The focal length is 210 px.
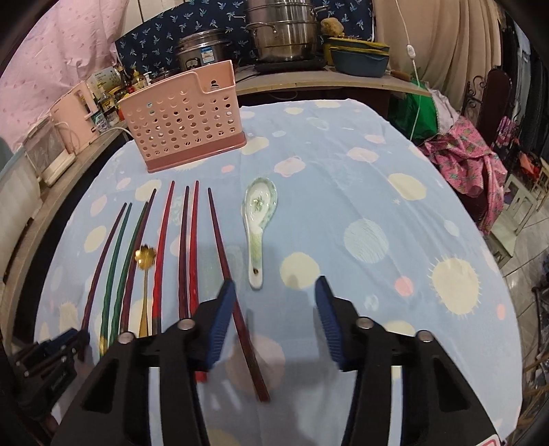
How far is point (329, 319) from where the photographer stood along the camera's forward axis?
8.5 cm

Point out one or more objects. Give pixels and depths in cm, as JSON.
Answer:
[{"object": "gold flower spoon", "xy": [146, 274], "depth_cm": 19.4}, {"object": "white ceramic spoon", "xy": [256, 226], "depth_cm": 21.5}, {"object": "blue tub", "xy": [360, 58], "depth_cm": 49.6}, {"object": "pink perforated utensil basket", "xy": [187, 120], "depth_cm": 27.0}]

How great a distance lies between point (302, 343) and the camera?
0.14 meters

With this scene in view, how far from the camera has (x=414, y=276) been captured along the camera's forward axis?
6.28 inches

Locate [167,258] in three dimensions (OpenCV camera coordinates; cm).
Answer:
(-11.4, 2.9, 20.3)

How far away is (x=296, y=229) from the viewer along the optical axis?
0.21 metres

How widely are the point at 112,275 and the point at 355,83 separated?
742 millimetres

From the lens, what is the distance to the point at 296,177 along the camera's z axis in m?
0.26

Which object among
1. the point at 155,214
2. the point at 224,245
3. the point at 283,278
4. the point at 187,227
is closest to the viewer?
the point at 283,278

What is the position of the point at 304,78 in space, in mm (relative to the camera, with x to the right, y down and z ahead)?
(92, -491, 552)

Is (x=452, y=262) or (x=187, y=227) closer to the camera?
(x=452, y=262)

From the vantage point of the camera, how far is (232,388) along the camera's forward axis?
0.406ft

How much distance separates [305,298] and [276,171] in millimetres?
170

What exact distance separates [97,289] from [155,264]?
0.316 ft

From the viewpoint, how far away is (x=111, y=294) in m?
0.18

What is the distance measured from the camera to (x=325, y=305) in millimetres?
96

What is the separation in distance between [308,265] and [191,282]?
10.7 centimetres
